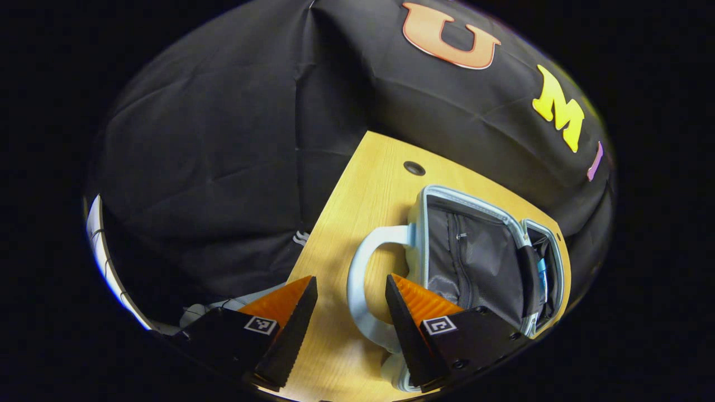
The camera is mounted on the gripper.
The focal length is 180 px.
Which is closest to the camera between the suitcase at (475, 262) and the table at (357, 201)?

The suitcase.

closer one? point (384, 183) / point (226, 163)

Point (384, 183).

Depth of point (241, 218) from the viewer?

~21.0 in.

Work out how far the table at (357, 201) is from the suitcase at (475, 262).

~7.6 in.

what is distance of point (274, 310) to the camera

~3.1 in.

What's the camera's distance to point (444, 234)?

~7.9 in.

